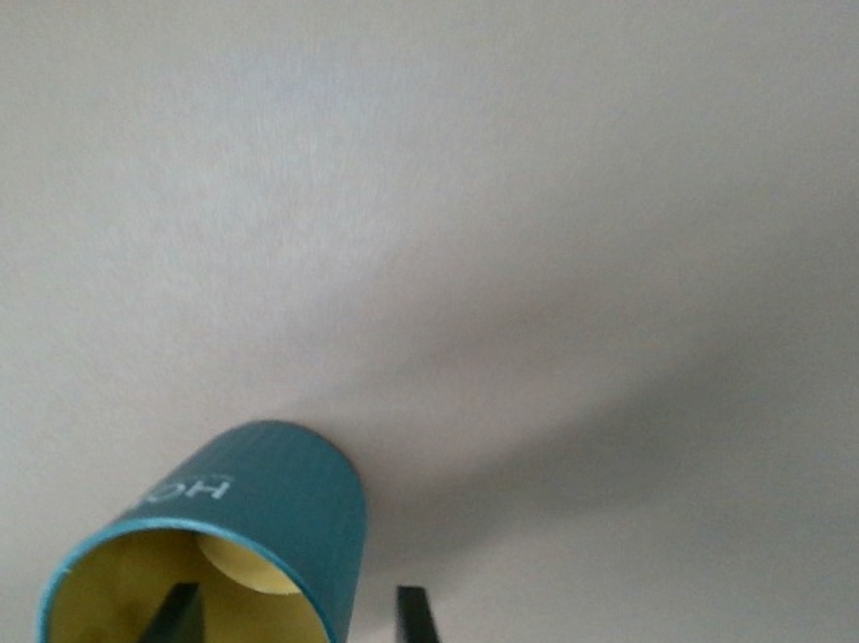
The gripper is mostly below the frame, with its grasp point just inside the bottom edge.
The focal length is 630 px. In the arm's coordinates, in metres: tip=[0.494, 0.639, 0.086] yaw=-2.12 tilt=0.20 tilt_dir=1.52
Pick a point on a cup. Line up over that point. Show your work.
Cup: pixel (268, 494)
Where the gripper would land: (352, 497)
Offset right in the picture ≈ -0.014 m
Offset up in the picture ≈ 0.025 m
Picture right, in the arm's axes = (cos(yaw), sin(yaw)) = (cos(-2.12), sin(-2.12)) = (-0.522, -0.853)
Picture up, in the arm's axes = (-sin(yaw), cos(yaw)) = (0.853, -0.522)
Move = offset right × picture right + offset up × picture up = -0.014 × (-0.522, -0.853) + 0.025 × (0.853, -0.522) = (0.029, -0.001) m
New position = tip + move = (0.494, 0.639) + (0.029, -0.001) = (0.523, 0.638) m
Length of the move = √(0.029² + (-0.001)²) = 0.029 m
Already lined up (within 0.02 m)? 0.029 ≥ 0.02, so no
